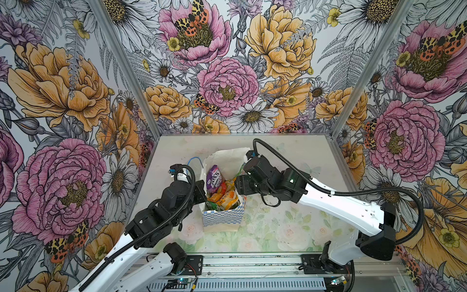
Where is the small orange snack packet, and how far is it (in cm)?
(215, 198), 80.5 cm
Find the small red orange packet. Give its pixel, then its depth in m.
(223, 188), 0.832 m
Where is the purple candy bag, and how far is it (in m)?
(214, 180), 0.881 m
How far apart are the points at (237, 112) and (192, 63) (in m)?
0.373
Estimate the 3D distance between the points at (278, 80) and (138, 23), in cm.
68.9
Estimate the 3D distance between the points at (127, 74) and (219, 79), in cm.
44.7
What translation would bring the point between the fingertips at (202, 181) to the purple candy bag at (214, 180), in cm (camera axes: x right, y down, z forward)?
1.9, 2.6, 19.4
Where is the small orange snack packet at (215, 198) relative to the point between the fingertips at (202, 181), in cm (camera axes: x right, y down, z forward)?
3.2, 9.2, 11.7
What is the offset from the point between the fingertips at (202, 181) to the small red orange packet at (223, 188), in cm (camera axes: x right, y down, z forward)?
6.7, 5.4, 14.5
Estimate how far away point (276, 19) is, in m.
0.786
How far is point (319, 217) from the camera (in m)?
0.899
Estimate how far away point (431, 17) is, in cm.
64.8
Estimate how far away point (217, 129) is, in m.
1.248
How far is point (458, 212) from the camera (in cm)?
58.0
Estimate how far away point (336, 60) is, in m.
0.911
